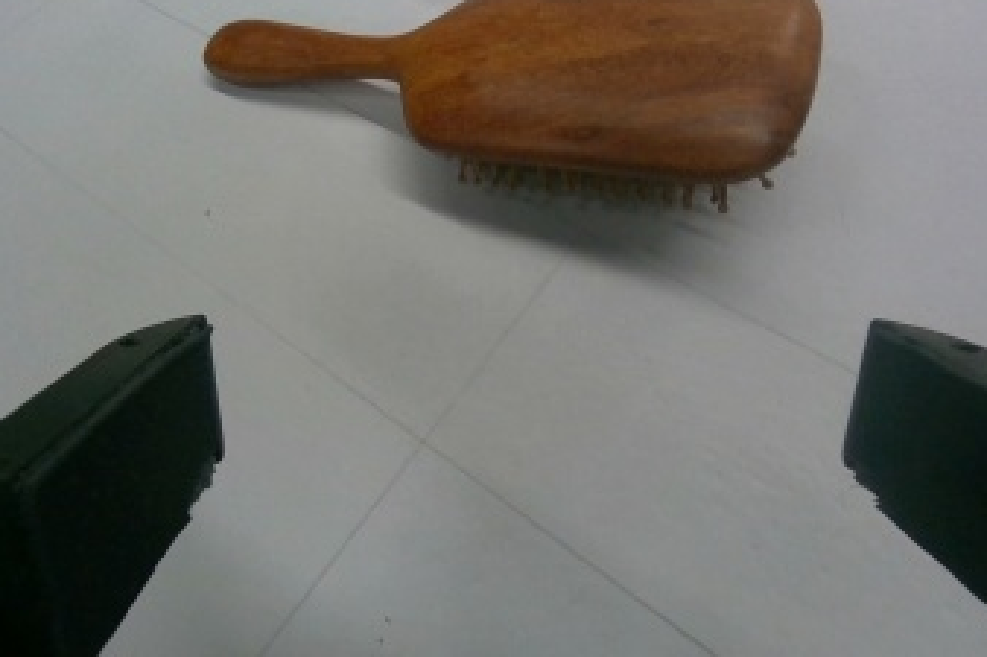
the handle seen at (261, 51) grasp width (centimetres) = 2.2
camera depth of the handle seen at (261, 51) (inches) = 10.3
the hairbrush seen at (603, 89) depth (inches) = 7.5
